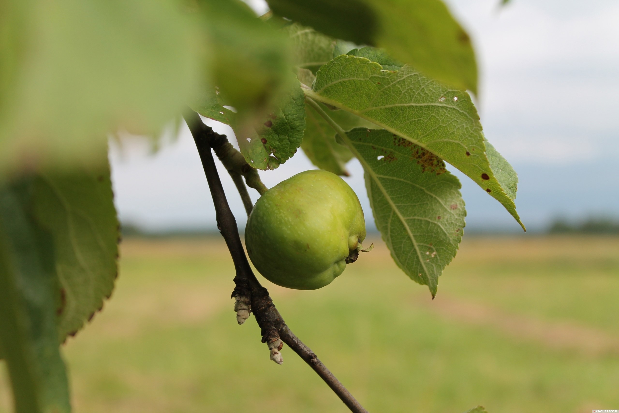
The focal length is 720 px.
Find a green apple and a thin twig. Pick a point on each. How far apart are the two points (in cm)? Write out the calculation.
Green apple: pixel (305, 230), depth ≈ 26.2 cm
Thin twig: pixel (236, 162), depth ≈ 27.1 cm
Gap in the image plane ≈ 3.6 cm
Depth gap = 27.1 - 26.2 = 0.9 cm
Distance = sqrt(gap in the image plane^2 + depth gap^2) = sqrt(3.6^2 + 0.9^2) = 3.7 cm
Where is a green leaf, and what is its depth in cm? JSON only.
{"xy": [417, 117], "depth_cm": 25.8}
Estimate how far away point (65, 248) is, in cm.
25.4
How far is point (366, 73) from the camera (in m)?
0.256
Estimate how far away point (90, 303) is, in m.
0.273
